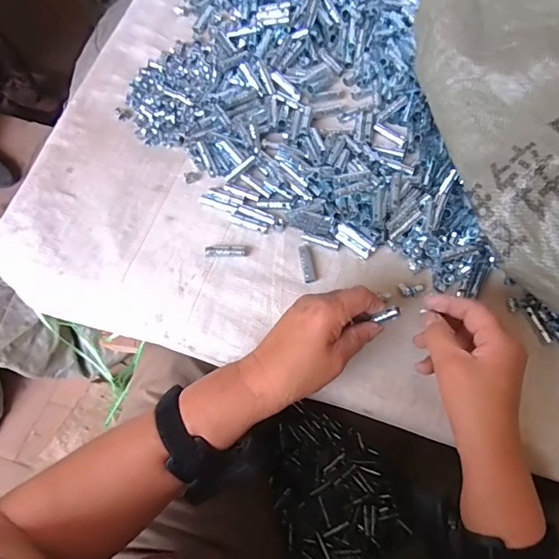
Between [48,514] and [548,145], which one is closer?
[48,514]

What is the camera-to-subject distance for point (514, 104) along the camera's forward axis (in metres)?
0.41

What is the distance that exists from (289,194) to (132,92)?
229 millimetres

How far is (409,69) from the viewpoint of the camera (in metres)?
0.53

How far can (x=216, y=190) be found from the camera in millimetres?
501

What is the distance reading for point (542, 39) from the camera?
1.352ft

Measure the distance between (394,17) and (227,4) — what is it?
8.28 inches

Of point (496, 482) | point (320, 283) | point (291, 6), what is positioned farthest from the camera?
point (291, 6)

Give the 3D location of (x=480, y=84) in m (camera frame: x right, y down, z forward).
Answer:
(0.198, -0.191, 0.429)

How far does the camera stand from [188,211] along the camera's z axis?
1.645 feet

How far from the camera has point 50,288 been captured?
0.49m

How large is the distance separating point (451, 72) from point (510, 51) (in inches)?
2.23

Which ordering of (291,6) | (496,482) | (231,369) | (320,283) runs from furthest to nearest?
(291,6) > (320,283) > (231,369) > (496,482)

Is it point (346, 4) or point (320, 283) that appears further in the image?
point (346, 4)

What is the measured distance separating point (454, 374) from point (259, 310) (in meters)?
0.20

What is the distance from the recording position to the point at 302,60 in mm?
554

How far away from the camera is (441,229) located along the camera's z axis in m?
0.46

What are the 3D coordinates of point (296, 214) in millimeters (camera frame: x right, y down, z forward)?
(20, -69, 481)

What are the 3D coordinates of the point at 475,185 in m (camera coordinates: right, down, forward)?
(0.191, -0.091, 0.421)

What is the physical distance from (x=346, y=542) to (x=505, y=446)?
0.40m

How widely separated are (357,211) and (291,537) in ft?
1.57

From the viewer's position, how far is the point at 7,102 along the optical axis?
1.40 metres
